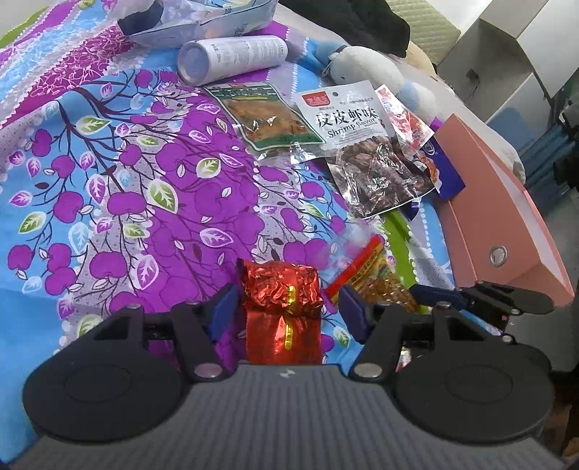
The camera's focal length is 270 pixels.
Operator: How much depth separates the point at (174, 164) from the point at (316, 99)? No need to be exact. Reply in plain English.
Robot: Estimated 5 inches.
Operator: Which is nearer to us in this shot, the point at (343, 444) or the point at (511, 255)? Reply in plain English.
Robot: The point at (343, 444), it seems.
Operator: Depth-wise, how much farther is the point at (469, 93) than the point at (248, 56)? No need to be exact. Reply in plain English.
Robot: Estimated 56 inches.
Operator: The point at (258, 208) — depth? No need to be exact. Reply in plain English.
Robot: That's 8 inches.
